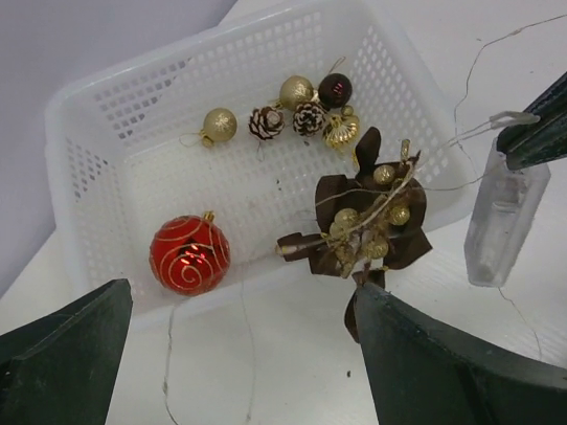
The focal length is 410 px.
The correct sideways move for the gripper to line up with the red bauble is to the left.
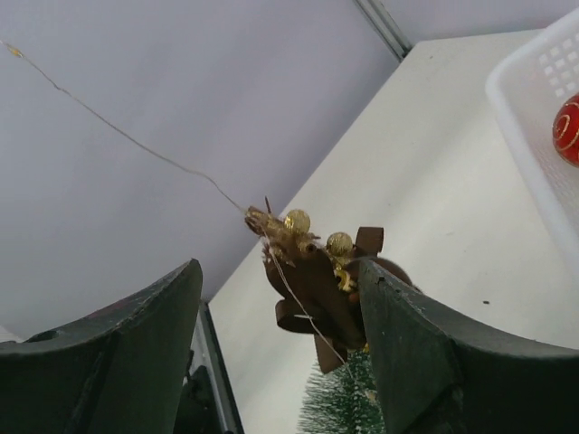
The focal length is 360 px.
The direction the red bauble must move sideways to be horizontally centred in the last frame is left.
